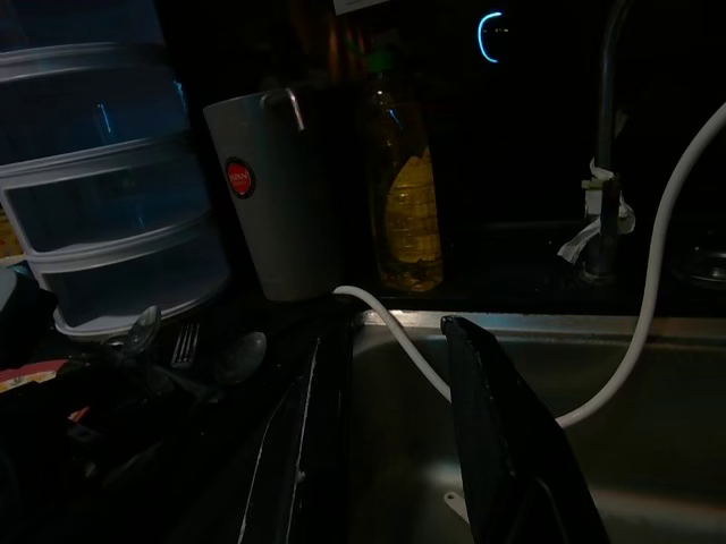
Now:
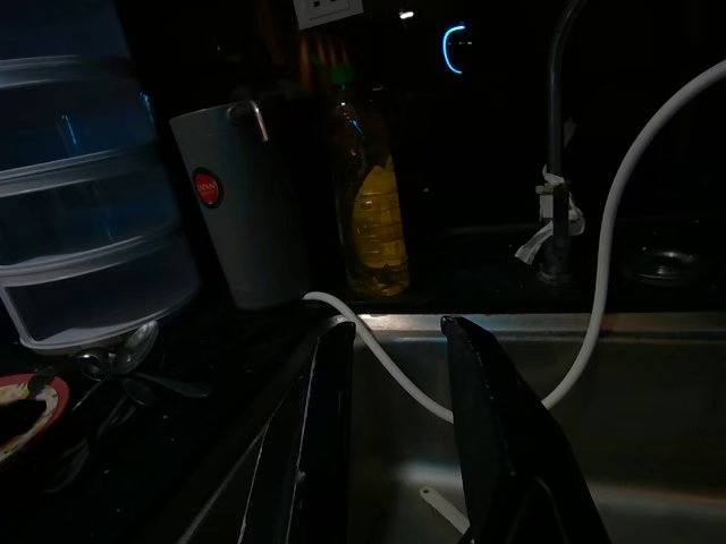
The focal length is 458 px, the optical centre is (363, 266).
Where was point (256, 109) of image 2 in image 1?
[293, 97]
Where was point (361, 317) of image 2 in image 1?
[392, 313]
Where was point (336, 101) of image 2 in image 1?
[372, 90]
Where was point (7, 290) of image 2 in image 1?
[44, 277]
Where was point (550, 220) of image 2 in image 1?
[597, 217]
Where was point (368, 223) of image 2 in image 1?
[401, 217]
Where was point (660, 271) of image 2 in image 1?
[715, 273]
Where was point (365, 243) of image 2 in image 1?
[399, 236]
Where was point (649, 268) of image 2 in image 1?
[703, 269]
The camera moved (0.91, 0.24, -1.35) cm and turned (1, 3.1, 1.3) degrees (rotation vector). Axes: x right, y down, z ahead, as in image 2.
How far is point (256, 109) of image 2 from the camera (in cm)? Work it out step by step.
In image 1: (293, 97)
Lens distortion: small
Without the rotation = (293, 97) rotated by (-1, -3.1, -1.3) degrees = (264, 106)
Parallax in x = 264 − 256 = 8 px, too small to triangulate
Estimated depth ≈ 37.7 cm
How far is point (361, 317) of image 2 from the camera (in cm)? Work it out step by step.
In image 1: (392, 313)
Lens distortion: small
Without the rotation = (392, 313) rotated by (-1, -3.1, -1.3) degrees = (368, 321)
Parallax in x = 368 − 361 = 7 px, too small to triangulate
Estimated depth ≈ 50.9 cm
